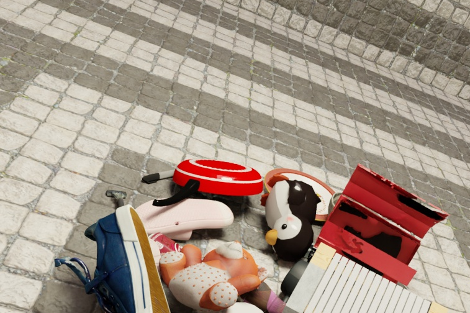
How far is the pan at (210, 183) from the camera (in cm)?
126.2
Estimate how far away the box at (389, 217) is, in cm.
123.4
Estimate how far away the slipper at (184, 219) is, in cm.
119.7
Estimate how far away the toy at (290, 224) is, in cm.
128.4
